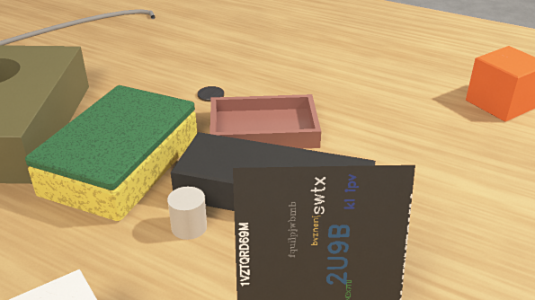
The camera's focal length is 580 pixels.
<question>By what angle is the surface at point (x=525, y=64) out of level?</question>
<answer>0°</answer>
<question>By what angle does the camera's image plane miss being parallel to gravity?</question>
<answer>35°</answer>
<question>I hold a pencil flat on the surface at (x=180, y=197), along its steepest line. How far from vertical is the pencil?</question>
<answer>90°</answer>
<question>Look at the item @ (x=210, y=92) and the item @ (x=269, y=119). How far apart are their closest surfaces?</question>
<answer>1.6 centimetres</answer>
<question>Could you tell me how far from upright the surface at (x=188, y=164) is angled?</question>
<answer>90°</answer>
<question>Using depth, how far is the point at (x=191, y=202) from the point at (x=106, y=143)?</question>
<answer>6.7 centimetres</answer>
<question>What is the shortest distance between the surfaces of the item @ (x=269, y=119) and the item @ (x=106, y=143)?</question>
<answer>0.9 centimetres</answer>
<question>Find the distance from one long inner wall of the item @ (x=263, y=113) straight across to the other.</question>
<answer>4.0 centimetres</answer>
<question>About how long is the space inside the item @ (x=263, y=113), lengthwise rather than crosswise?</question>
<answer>6.3 centimetres</answer>
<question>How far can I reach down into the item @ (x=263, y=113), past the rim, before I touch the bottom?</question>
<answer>0.9 centimetres</answer>
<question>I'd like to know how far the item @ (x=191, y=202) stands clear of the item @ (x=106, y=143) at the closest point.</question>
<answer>2.6 centimetres</answer>
